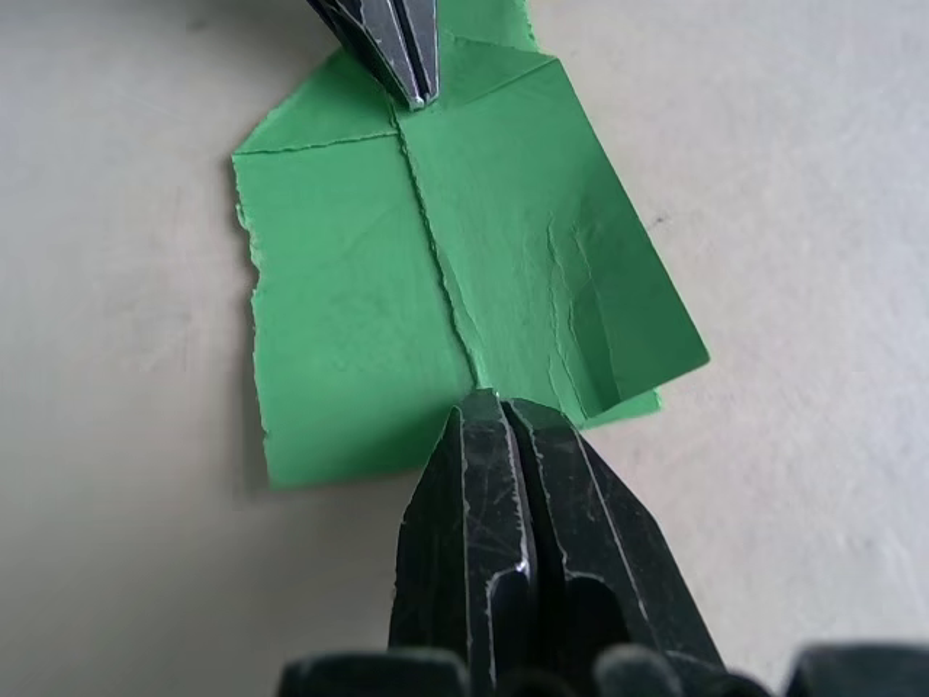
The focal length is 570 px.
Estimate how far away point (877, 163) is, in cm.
12.3
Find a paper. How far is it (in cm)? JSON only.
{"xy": [453, 247], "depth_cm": 11.9}
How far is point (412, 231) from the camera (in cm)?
12.1
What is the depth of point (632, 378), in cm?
10.8
